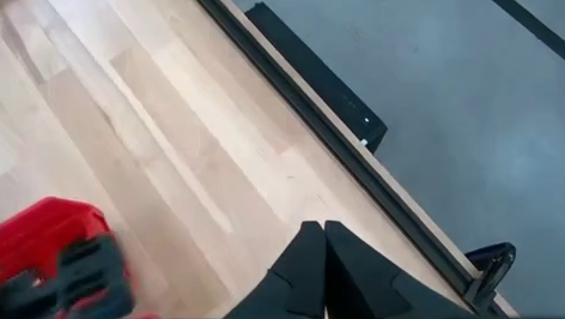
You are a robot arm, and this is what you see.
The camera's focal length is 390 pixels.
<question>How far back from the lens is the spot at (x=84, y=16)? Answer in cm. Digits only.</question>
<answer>54.8</answer>
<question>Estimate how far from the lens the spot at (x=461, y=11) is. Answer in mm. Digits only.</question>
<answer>1623</answer>
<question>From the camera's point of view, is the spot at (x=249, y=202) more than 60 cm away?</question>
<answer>No.</answer>
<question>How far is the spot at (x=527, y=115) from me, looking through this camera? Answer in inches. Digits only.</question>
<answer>57.3</answer>
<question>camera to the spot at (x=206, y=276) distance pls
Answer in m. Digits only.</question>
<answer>0.429</answer>
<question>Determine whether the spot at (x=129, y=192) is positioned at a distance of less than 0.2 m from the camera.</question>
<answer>No.</answer>
